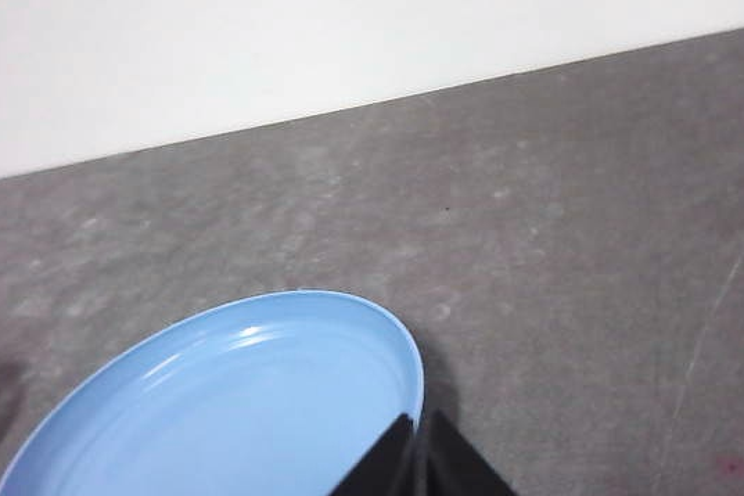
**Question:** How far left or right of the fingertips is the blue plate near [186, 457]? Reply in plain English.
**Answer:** Just about 4.4 inches to the left.

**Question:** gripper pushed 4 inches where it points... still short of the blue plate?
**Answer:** yes

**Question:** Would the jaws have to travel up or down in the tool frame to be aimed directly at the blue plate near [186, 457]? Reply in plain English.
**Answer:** Move down.

